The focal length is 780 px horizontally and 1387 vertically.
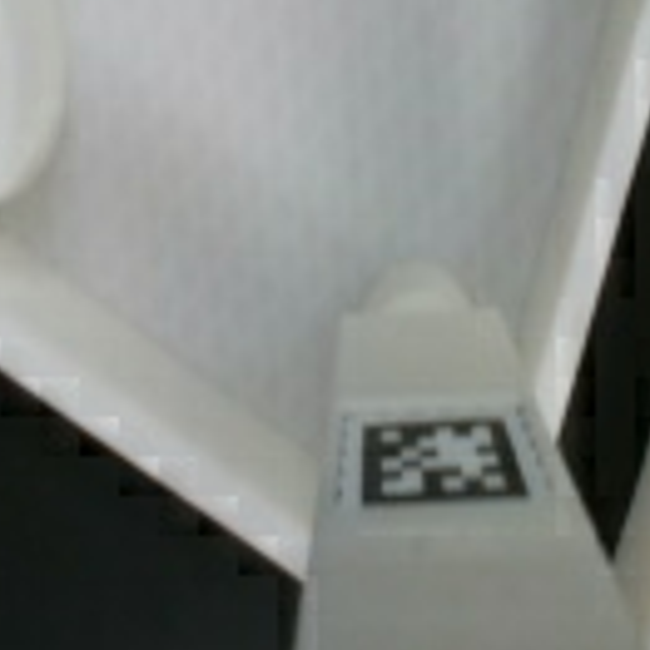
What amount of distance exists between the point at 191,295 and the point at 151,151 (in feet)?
0.07

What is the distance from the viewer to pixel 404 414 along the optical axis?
11.0 centimetres

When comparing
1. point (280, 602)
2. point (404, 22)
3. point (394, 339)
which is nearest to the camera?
point (394, 339)

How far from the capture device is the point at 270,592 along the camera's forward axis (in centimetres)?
19.3

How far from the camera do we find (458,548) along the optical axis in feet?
0.27

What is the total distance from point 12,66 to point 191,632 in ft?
0.28

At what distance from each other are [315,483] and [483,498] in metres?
0.09

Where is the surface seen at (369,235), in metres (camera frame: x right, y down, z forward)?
(0.010, -0.012, 0.179)

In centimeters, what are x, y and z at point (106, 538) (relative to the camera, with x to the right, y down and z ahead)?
(-5.2, 2.9, 19.4)

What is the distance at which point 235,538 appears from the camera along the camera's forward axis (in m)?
0.19

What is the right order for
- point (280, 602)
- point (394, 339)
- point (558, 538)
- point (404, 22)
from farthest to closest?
point (280, 602) > point (404, 22) > point (394, 339) > point (558, 538)

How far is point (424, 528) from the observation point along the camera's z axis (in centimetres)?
8.5

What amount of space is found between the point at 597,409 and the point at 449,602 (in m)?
0.12

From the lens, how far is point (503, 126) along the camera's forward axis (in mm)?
173

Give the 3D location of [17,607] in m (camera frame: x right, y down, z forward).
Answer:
(-0.074, 0.038, 0.198)

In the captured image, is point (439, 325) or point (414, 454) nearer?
point (414, 454)

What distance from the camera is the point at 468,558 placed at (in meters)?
0.08

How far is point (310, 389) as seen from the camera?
185 millimetres

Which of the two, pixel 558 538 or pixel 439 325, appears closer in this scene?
pixel 558 538

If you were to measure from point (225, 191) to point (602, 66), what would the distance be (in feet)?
0.28

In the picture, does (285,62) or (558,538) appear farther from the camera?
(285,62)

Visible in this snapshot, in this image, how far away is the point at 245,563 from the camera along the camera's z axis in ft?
0.63

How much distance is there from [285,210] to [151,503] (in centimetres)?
5.2
